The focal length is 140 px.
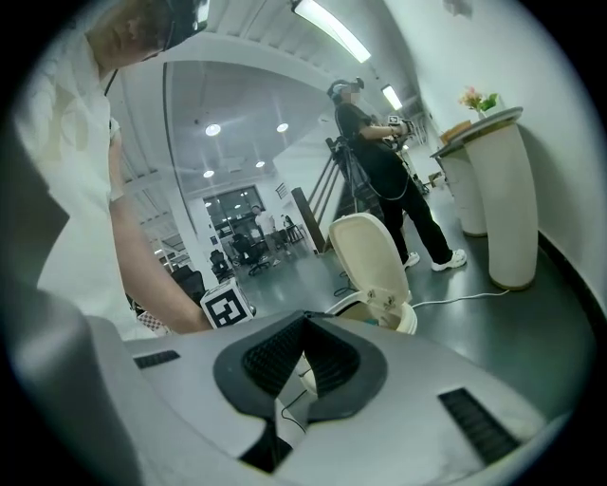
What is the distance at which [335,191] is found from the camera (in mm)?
3458

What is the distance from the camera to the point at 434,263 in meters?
0.860

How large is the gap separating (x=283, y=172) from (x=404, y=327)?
3.011 metres

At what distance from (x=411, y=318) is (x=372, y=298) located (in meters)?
0.122

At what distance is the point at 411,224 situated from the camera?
6.214 feet

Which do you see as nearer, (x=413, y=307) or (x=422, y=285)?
(x=413, y=307)

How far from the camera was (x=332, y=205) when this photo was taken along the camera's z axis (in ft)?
10.775

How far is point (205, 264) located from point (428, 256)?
10.641 feet

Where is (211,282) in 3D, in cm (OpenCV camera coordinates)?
(-175.3, 77.0, 237.2)

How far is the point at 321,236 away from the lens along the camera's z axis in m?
2.802

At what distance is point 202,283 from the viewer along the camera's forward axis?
70.84 inches

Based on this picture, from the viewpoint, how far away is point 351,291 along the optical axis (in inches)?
46.61

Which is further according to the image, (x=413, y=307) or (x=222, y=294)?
(x=413, y=307)

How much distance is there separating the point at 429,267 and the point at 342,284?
792 millimetres

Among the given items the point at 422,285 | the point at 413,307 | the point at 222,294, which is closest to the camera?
the point at 222,294

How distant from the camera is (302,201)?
8.894 feet

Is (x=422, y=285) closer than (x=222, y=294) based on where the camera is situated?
No

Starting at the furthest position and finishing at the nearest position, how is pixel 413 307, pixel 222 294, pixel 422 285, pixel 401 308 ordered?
pixel 422 285 > pixel 413 307 > pixel 401 308 > pixel 222 294

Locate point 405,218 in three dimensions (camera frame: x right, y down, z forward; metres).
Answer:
(1.844, -0.415, 2.273)

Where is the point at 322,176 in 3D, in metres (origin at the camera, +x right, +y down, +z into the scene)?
(0.463, -1.607, 3.314)

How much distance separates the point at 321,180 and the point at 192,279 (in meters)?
3.252

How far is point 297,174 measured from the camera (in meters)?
2.888

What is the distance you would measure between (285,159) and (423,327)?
10.677 feet
